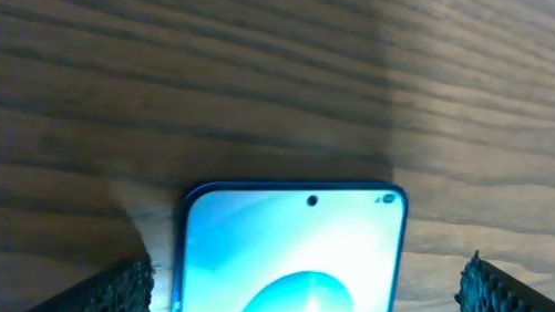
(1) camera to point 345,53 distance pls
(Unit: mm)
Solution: about 112 mm
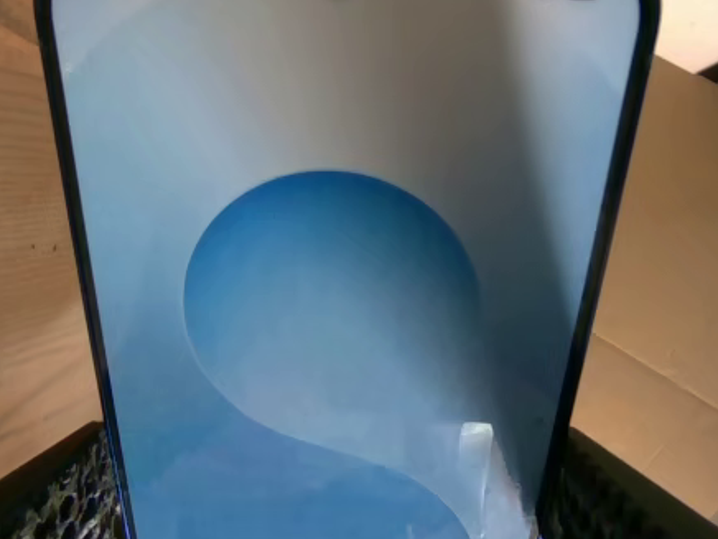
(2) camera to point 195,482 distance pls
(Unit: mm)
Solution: about 89 mm
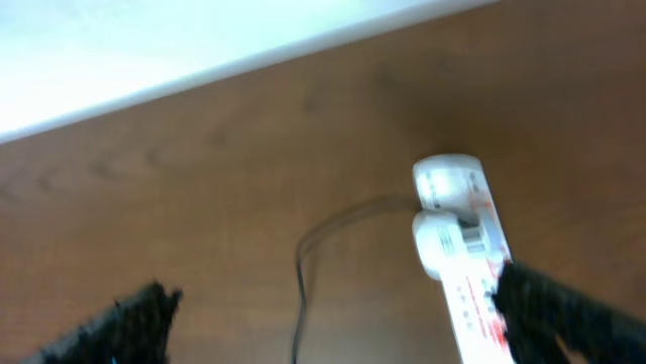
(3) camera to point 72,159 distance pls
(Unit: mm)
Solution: about 505 mm
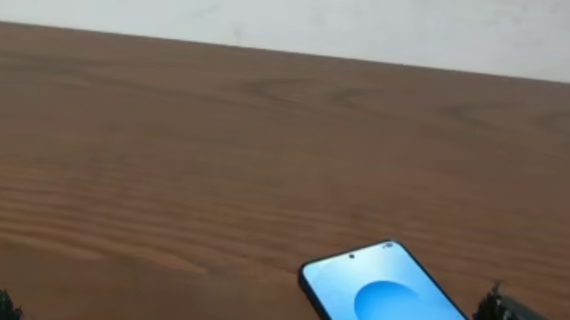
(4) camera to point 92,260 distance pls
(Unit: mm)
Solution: about 317 mm
